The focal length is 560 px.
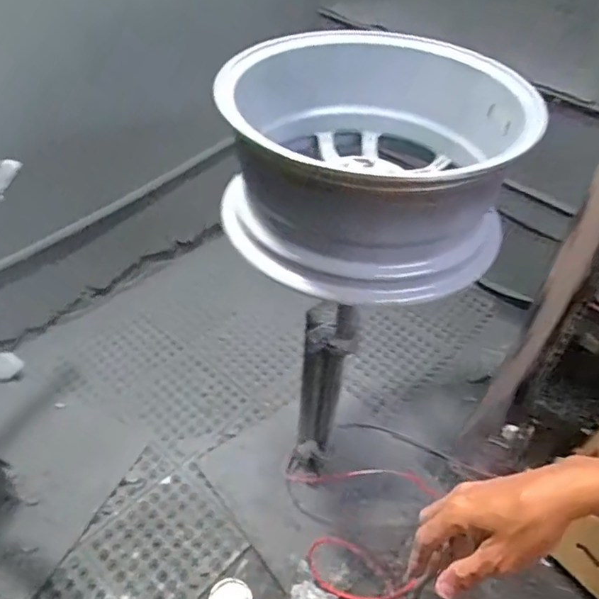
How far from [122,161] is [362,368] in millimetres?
1087

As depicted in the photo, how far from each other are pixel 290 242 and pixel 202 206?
1402mm

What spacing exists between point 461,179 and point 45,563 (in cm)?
132.8

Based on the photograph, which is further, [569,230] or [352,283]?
[569,230]

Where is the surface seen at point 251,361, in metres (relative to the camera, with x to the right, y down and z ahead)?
(-0.158, 0.202, 1.813)

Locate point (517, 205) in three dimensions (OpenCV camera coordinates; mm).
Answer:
(625, -270, 1622)

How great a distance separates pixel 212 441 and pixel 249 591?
1.391 ft

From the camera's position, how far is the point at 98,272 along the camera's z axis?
1935 millimetres

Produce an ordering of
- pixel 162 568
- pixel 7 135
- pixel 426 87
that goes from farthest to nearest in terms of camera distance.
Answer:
pixel 7 135
pixel 162 568
pixel 426 87

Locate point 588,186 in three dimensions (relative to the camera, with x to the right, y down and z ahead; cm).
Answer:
(75.6, -29.7, 147.9)

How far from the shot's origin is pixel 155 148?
1.913 metres

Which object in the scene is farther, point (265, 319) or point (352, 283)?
point (265, 319)

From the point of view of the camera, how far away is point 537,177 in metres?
1.515

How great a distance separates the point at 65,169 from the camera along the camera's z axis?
1.874 meters

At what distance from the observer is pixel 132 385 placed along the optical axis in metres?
1.737

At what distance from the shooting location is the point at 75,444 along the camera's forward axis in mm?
1599

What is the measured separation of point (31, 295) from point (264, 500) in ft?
3.274

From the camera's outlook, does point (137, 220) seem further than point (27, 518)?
Yes

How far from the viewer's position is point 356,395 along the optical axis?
1685mm

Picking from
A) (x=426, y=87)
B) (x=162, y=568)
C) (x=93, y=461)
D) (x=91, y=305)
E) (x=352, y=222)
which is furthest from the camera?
(x=91, y=305)

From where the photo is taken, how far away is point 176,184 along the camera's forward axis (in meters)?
1.991

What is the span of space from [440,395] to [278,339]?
1.797 ft

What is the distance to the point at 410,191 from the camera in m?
0.628
